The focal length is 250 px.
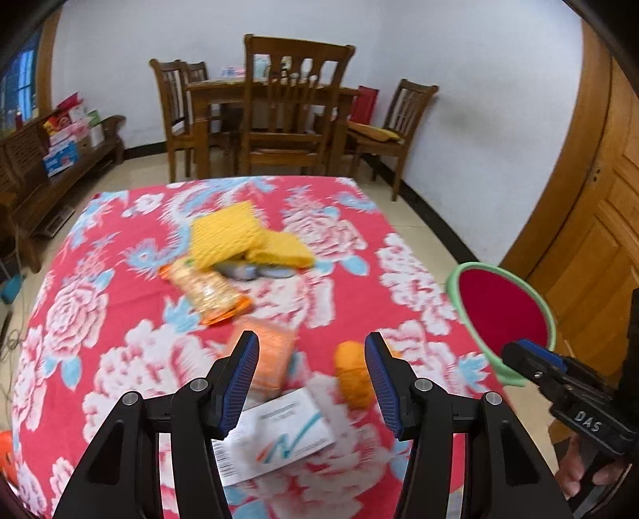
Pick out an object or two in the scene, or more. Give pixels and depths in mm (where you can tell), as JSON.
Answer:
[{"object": "shiny snack packet", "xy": [208, 293], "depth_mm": 220}, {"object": "red floral tablecloth", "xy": [340, 247], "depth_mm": 333}, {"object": "yellow knitted cloth", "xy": [240, 239], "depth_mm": 234}, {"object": "crumpled orange wrapper", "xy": [354, 379], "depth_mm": 178}, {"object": "wooden door", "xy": [591, 239]}, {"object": "white carton", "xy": [276, 439], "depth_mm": 140}]

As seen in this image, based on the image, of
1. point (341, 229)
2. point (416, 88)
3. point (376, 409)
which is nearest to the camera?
point (376, 409)

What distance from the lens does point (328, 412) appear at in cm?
17.8

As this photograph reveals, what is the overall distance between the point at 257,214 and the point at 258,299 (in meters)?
0.16

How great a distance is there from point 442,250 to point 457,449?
142.1 centimetres

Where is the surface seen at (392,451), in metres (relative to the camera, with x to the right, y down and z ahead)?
(0.064, 0.147, 0.157)

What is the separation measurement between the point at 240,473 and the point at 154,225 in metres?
0.34

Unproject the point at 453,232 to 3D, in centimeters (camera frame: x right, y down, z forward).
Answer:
(84.9, -25.3, 132.7)

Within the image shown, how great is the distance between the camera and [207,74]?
4.910 ft

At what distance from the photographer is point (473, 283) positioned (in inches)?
16.76

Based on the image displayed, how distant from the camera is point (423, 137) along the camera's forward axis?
1434 mm

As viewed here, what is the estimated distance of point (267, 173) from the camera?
172.3 cm

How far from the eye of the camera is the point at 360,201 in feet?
1.46

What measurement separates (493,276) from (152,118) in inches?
110.21

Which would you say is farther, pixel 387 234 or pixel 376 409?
pixel 387 234

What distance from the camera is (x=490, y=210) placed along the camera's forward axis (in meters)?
1.03

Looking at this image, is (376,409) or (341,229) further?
(341,229)

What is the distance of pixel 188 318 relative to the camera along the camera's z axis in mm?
218
